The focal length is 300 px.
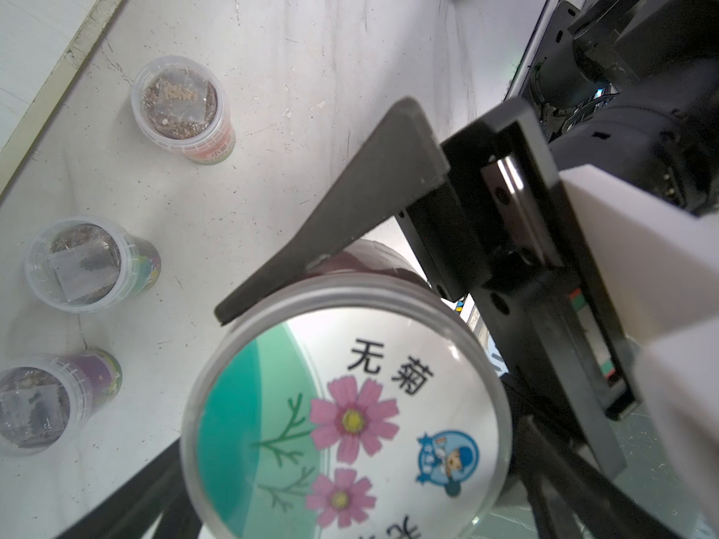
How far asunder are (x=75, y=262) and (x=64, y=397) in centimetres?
9.5

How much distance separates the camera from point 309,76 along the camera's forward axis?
32.3cm

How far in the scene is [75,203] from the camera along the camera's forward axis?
11.53 inches

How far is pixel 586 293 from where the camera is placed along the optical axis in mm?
87

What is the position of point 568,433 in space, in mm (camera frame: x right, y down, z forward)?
(68, 49, 95)

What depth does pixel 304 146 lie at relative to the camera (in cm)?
32.2

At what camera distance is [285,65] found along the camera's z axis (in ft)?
1.05

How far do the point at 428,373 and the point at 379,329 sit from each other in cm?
1.6

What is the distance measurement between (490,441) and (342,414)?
1.51 inches

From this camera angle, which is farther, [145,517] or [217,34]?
[217,34]

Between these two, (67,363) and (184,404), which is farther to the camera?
(184,404)

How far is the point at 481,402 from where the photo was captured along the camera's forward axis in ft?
0.24

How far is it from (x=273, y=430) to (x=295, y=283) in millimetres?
35

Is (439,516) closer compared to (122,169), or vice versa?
(439,516)

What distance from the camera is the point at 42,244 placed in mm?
234

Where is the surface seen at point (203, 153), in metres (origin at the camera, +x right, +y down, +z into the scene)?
(-0.136, -0.096, 0.272)

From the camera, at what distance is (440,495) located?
0.260ft

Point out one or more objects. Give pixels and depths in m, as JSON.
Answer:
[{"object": "seed container", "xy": [343, 419], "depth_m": 0.075}]
